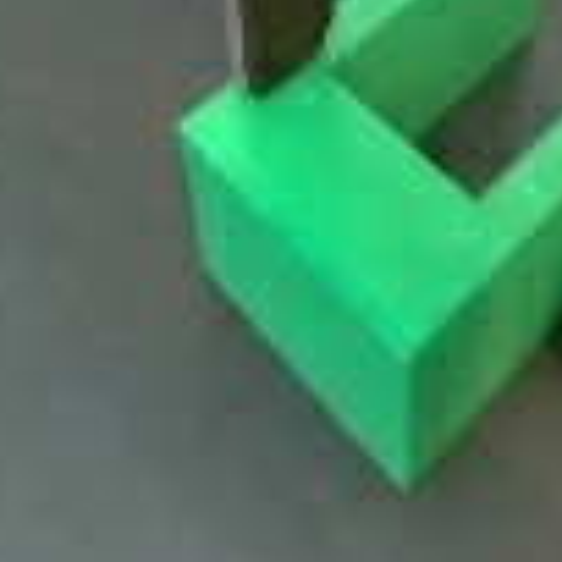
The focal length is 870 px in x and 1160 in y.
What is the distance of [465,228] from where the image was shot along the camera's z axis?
148 millimetres

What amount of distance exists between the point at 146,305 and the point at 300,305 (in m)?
0.043

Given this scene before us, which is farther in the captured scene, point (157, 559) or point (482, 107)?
point (482, 107)

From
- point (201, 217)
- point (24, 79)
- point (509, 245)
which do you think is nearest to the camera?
point (509, 245)

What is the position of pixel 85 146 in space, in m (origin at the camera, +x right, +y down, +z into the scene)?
(-0.046, -0.024, 0.216)

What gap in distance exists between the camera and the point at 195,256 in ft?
0.635

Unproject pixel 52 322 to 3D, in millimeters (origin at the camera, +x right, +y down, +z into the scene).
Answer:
(-47, 7, 187)

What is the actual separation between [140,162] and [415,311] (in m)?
0.093

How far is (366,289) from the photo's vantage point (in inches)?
5.62

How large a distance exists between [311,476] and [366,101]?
6.3cm

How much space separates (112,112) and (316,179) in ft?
0.267

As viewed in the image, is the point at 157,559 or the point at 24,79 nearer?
the point at 157,559

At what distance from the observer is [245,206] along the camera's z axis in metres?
0.161

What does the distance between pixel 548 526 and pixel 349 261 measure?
2.01 inches

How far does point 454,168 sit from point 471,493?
0.066m

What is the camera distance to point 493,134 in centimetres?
20.5

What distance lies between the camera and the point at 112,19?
242 millimetres

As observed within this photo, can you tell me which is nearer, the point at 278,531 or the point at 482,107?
the point at 278,531

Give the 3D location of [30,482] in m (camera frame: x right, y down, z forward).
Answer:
(-0.047, 0.029, 0.167)

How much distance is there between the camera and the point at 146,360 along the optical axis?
180 millimetres

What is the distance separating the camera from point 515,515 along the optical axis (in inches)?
5.98

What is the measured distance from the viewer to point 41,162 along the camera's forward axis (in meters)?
0.214

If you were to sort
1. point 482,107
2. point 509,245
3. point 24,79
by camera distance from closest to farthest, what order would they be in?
point 509,245, point 482,107, point 24,79
